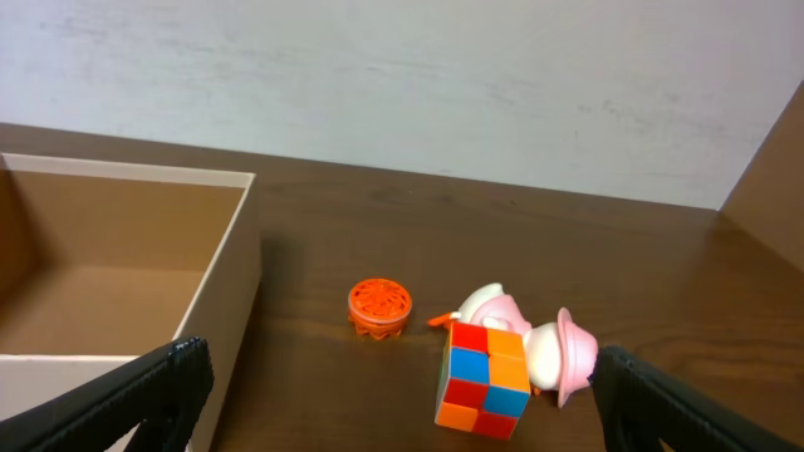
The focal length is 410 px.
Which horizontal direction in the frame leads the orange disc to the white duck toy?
right

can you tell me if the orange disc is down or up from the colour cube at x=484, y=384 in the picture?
up

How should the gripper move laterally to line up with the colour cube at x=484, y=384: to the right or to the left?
right

